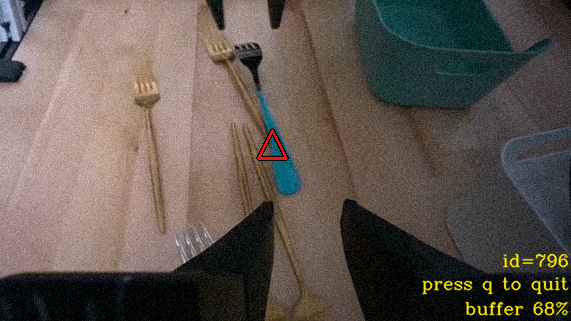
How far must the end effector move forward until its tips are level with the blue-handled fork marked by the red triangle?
Approximately 6.0 inches.
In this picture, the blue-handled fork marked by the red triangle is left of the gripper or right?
Left.
